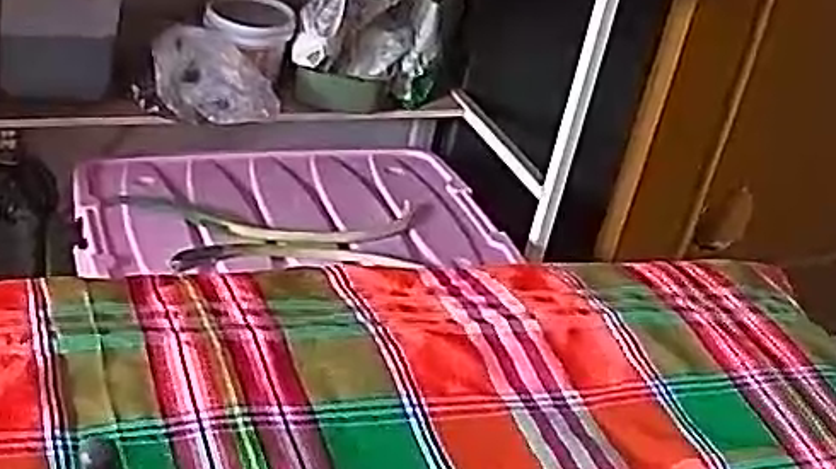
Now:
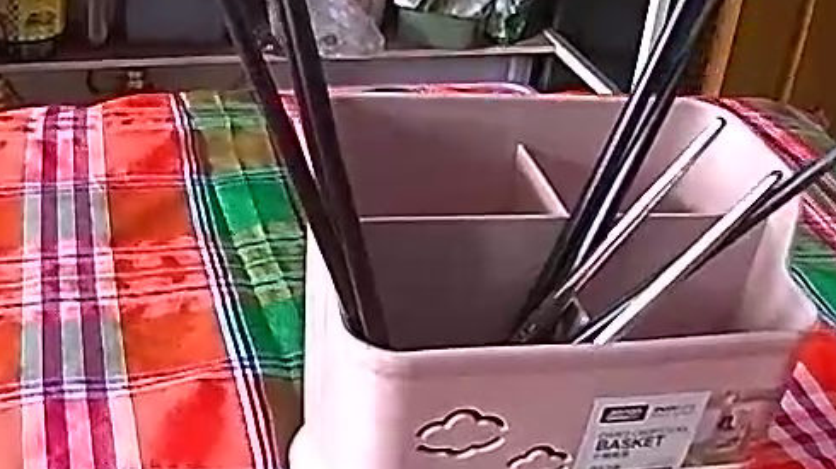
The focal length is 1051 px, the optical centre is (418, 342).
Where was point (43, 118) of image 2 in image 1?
out of view
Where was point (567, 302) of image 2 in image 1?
out of view
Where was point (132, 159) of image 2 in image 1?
out of view
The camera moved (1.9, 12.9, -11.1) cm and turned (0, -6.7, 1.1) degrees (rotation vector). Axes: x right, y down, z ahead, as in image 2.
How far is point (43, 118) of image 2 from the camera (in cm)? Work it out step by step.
Same point in image 1: out of view, so can't triangulate
Depth ≈ 57.4 cm
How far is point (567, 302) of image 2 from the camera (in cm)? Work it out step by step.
Same point in image 1: out of view, so can't triangulate
Depth ≈ 31.2 cm
